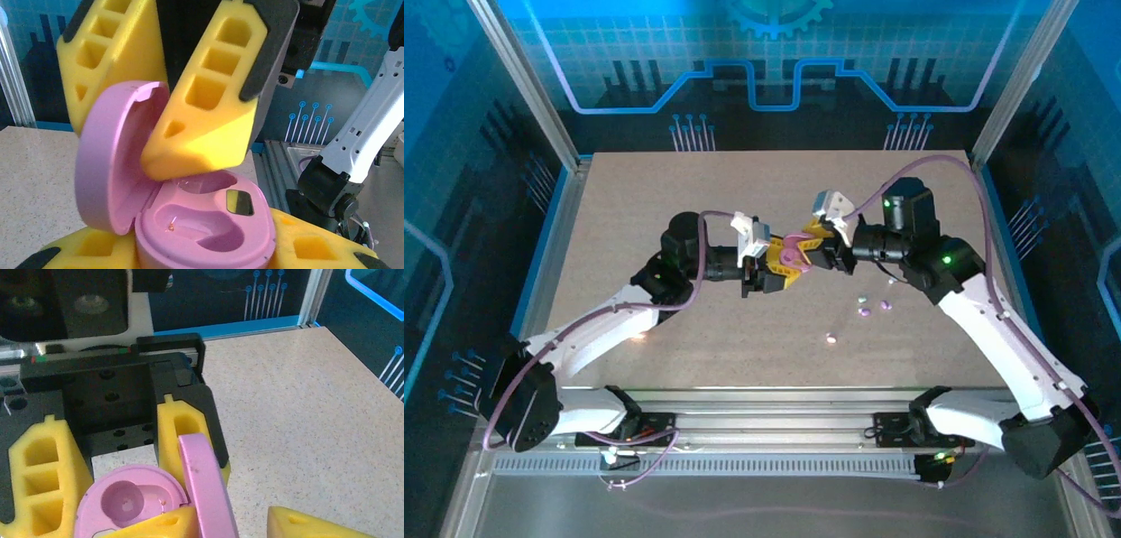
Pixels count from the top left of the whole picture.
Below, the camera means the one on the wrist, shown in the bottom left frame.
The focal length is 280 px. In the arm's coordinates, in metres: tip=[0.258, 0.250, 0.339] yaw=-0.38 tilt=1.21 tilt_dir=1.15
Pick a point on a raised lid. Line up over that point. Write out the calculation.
Raised lid: pixel (209, 499)
Where the gripper would land: (232, 520)
Error right in the picture ~ -0.008 m
Error up in the picture ~ -0.004 m
Picture right, in the arm's axes = (cos(yaw), sin(yaw)) = (cos(-0.38), sin(-0.38)) = (0.929, -0.371)
Picture up, in the arm's axes = (-sin(yaw), cos(yaw)) = (0.371, 0.929)
Move = error right * picture right + error up * picture up = -0.008 * (0.929, -0.371) + (-0.004) * (0.371, 0.929) = (-0.009, -0.001) m
New position = tip + move = (0.258, 0.250) + (-0.009, -0.001) = (0.249, 0.249) m
Length of the move = sqrt((-0.009)**2 + (-0.001)**2) = 0.009 m
Lined up before the move (within 0.02 m)? 0.009 < 0.02, so yes
